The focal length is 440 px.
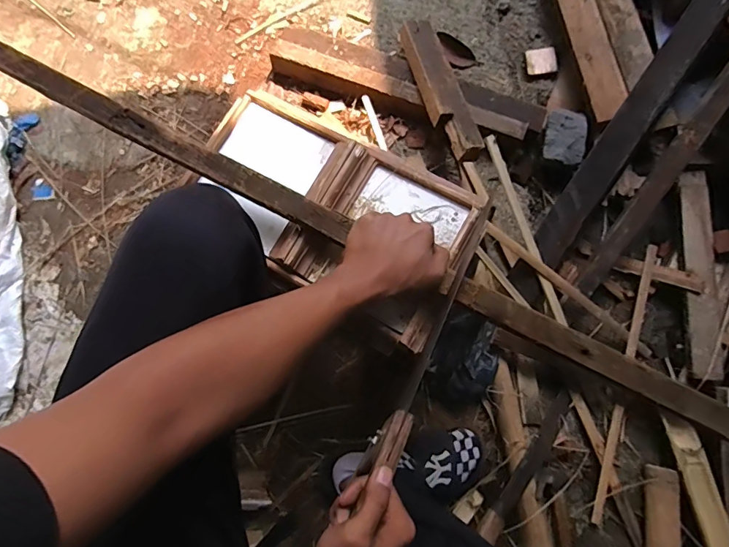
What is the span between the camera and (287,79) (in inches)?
37.06

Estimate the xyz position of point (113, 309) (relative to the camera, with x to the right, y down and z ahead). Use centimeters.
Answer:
(-22.2, 3.2, 37.5)

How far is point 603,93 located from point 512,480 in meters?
0.716

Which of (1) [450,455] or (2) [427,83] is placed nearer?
(1) [450,455]

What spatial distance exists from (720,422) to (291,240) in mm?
503

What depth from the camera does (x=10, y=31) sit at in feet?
3.136

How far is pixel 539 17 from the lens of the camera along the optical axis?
99.5 cm

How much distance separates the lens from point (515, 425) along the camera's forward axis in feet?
2.512

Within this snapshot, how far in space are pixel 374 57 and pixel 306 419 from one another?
0.732m

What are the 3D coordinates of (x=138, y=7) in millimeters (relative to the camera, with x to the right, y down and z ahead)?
(-521, -611, 981)

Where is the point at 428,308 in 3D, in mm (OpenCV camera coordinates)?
(71, 40, 512)

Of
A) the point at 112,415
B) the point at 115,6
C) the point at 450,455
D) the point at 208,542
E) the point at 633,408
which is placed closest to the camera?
the point at 112,415

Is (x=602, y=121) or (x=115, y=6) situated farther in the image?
(x=115, y=6)

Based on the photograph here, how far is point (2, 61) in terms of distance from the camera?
529mm

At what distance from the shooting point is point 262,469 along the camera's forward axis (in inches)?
30.23

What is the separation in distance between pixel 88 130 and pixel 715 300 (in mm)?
1240

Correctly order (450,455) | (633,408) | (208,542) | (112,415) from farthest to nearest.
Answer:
(633,408)
(450,455)
(208,542)
(112,415)

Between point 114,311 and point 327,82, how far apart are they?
69.7 centimetres

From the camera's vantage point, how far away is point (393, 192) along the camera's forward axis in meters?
0.567

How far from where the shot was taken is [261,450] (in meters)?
0.783

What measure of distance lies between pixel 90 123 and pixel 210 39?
1.059 feet

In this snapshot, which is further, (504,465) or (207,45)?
(207,45)

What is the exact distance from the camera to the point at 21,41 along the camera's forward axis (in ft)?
3.131
